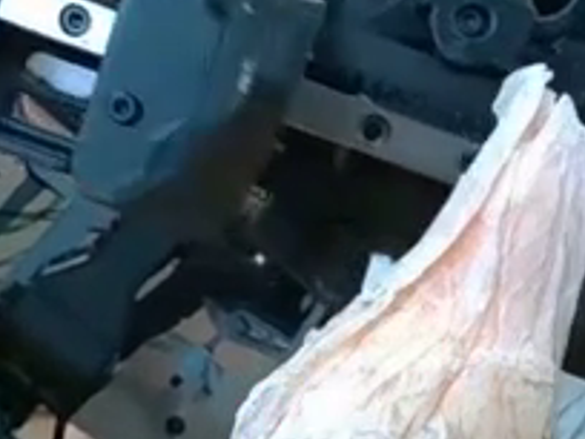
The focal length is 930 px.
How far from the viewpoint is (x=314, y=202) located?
19.4 centimetres

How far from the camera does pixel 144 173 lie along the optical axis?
0.166 meters

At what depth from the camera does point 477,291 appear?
89mm

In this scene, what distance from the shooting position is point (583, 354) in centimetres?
15.8

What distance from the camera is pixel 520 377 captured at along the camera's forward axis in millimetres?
86

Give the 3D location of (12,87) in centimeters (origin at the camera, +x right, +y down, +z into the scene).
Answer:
(-5.7, -2.6, 19.5)

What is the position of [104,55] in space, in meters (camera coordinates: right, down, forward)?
(-0.033, -0.028, 0.169)

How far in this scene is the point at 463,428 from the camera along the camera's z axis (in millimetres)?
83

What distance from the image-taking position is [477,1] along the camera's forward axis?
19.0 cm

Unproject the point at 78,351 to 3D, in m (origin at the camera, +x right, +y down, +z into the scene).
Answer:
(-0.134, 0.084, 0.578)

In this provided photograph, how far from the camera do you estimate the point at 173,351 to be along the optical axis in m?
3.330

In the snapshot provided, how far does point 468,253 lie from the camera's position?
0.299 feet

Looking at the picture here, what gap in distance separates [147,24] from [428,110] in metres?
0.057
